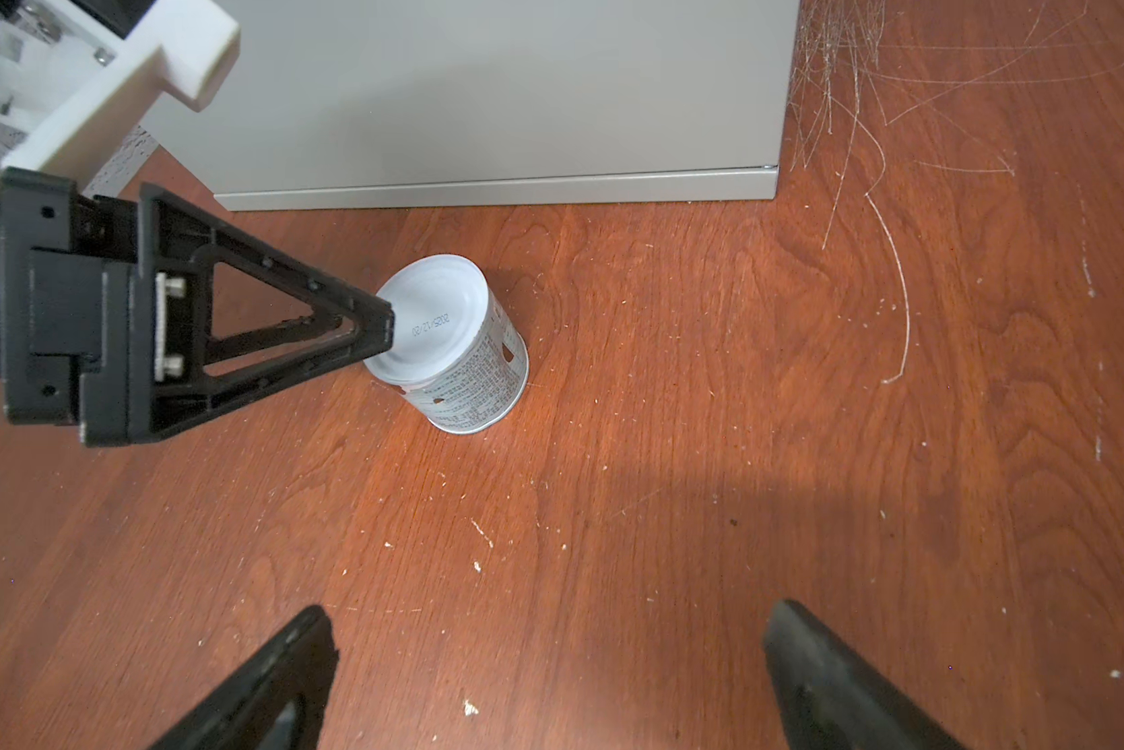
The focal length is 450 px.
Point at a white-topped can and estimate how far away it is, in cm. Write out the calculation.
Location: (456, 363)
Endpoints: (387, 382), (504, 312)
Size in pixels = √((504 - 387)² + (382 - 312)²) = 136 px
Physical size ≈ 6.7 cm
Distance = focal length · physical size / size in pixels = 450 · 6.7 / 136 = 22.2 cm
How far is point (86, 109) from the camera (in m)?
0.14
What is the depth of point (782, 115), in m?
0.24
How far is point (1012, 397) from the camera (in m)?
0.20
